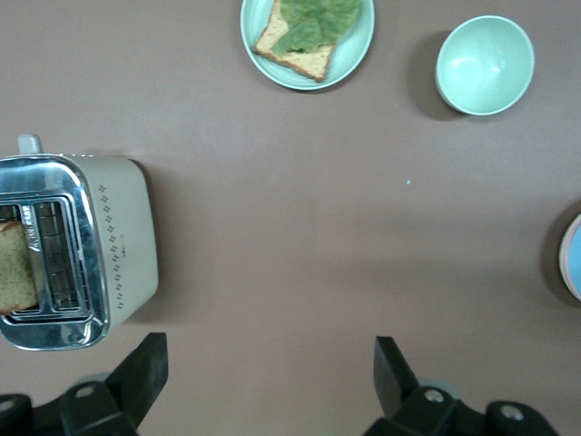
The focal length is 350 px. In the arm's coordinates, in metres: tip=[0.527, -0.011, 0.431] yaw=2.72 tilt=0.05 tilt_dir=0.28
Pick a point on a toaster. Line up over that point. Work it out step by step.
Toaster: at (77, 244)
Going straight down, the gripper lands at: (296, 228)
Gap right in the image ~ -0.264 m
Gap up in the image ~ 0.008 m, ignoring height (the point only appears below the landing spot because of the viewpoint)
Image right, in the arm's axes = (cos(yaw), sin(yaw)) = (cos(2.72), sin(2.72)) = (-0.912, 0.409)
Image up, in the arm's axes = (-sin(yaw), cos(yaw)) = (-0.409, -0.912)
Move = gap right * image right + gap up * image up = -0.264 * (-0.912, 0.409) + 0.008 * (-0.409, -0.912) = (0.237, -0.115) m
New position = tip + move = (0.527, -0.011) + (0.237, -0.115) = (0.764, -0.126) m
Distance to move = sqrt(0.237**2 + (-0.115)**2) = 0.263 m
Already lined up (within 0.02 m)? 0.263 >= 0.02, so no
